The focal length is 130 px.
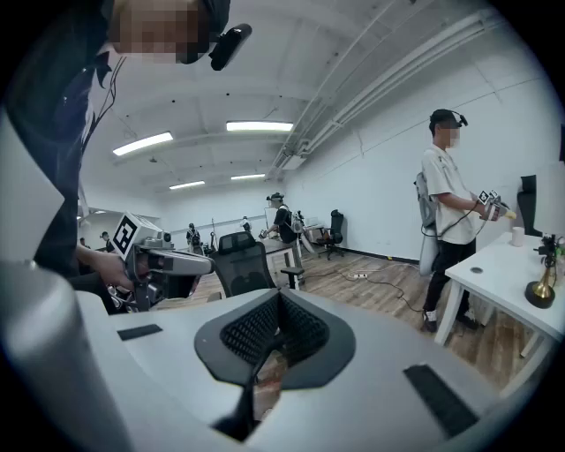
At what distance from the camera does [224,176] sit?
5.059m

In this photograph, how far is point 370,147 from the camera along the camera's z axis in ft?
6.828

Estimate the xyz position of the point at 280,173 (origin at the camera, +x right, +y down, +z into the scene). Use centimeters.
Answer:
(-11.0, -240.1, 605.2)

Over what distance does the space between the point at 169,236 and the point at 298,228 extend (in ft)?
6.545

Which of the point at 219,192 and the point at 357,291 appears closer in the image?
the point at 357,291

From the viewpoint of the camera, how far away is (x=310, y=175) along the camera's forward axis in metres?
4.183

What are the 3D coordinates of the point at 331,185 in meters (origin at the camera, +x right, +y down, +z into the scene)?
(1.305, -1.034, 3.382)

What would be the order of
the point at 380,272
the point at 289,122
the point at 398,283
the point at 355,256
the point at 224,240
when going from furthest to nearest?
the point at 355,256 → the point at 289,122 → the point at 380,272 → the point at 398,283 → the point at 224,240

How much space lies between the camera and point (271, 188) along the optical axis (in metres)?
5.970

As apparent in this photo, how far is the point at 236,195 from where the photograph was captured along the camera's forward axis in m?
5.431

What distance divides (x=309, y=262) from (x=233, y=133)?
12.119ft

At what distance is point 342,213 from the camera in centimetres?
322.0

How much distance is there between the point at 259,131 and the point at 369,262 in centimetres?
394.9

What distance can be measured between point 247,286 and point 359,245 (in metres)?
2.720

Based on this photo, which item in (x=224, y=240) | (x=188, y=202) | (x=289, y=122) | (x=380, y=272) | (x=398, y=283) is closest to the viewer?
(x=224, y=240)

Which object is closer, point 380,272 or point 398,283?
point 398,283

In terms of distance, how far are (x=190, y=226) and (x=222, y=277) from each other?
423.1 centimetres

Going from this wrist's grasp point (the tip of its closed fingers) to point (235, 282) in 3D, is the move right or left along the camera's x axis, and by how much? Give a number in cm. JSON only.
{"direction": "left", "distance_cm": 40.4}

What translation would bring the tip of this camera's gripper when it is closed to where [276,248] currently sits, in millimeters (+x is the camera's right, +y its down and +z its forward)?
(-71, 266, 1647)

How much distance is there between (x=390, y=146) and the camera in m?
1.704

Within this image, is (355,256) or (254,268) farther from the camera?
(355,256)

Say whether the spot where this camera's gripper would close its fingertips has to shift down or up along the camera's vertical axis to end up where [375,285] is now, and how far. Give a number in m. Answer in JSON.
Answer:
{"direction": "down", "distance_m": 0.798}

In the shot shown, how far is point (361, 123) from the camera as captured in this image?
2.071 meters

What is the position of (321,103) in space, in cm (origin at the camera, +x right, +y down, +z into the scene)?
(79.7, -246.3, 211.7)

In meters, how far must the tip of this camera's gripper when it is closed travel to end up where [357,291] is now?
1.956

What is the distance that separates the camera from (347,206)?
300.0cm

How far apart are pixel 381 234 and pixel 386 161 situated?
4.430 ft
